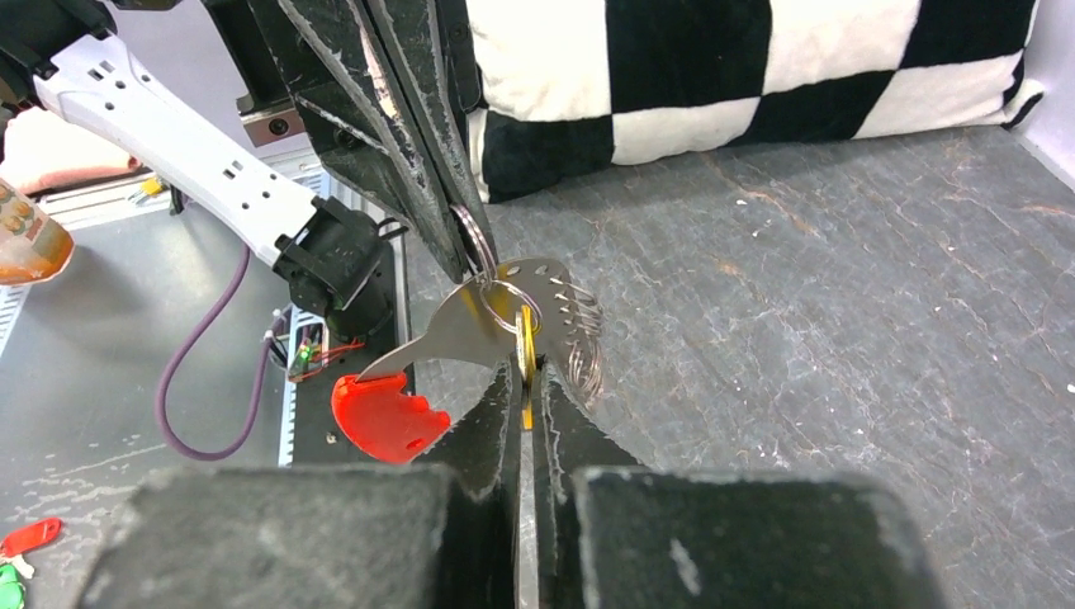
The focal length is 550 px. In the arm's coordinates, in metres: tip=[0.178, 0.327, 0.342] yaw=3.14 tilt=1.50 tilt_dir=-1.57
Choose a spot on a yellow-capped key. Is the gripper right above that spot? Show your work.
Yellow-capped key: pixel (524, 340)
Where the gripper would land: (529, 367)
Offset right in the picture ≈ 0.001 m
Offset up in the picture ≈ -0.001 m
Picture right, in the arm's axes = (cos(yaw), sin(yaw)) = (cos(3.14), sin(3.14)) = (-1.000, 0.002)
Picture up, in the arm's axes = (-sin(yaw), cos(yaw)) = (-0.002, -1.000)
Move = offset right · picture right + offset up · picture up = 0.001 · (-1.000, 0.002) + (-0.001) · (-0.002, -1.000) = (-0.001, 0.001) m
Target = tip + move = (0.178, 0.327) + (-0.001, 0.001) = (0.177, 0.328) m
Distance to move = √((-0.001)² + 0.001²) = 0.001 m
Lined up (within 0.02 m)? 0.001 < 0.02, so yes
